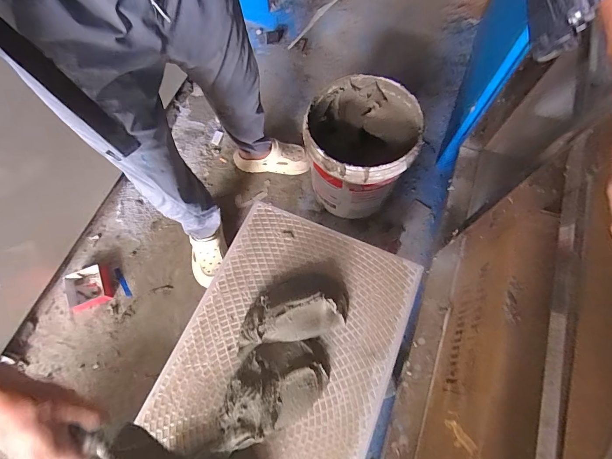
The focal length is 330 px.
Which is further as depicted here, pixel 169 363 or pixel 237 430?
pixel 169 363

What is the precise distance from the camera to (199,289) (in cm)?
107.5

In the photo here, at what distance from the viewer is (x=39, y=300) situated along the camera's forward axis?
1065mm

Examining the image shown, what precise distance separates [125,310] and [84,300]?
5.50 inches

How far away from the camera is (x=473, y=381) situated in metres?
0.604

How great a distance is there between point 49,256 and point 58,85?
3.170 ft

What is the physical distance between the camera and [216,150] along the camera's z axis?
1307 mm

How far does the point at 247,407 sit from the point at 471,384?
16.12 inches

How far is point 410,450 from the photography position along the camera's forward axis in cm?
71.7

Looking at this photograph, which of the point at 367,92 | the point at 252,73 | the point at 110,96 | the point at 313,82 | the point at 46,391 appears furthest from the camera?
the point at 313,82

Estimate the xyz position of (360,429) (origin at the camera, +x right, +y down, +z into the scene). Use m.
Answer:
(0.099, 0.361, 0.594)

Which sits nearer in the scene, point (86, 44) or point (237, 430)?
point (86, 44)

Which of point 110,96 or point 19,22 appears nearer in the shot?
point 19,22

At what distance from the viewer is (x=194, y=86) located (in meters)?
1.416

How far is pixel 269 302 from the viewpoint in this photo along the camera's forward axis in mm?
636

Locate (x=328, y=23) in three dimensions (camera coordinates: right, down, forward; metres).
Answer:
(0.103, -0.960, 1.537)

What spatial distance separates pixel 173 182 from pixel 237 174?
0.629m

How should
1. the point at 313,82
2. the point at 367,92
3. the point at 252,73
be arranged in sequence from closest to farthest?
the point at 252,73 → the point at 367,92 → the point at 313,82

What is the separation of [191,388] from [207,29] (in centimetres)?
64.6

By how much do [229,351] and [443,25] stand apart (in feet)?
5.744

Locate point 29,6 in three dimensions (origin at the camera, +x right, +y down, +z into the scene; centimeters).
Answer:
(-31.4, -25.3, 37.4)

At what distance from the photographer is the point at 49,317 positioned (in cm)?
105.1

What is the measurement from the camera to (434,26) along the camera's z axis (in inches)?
63.42
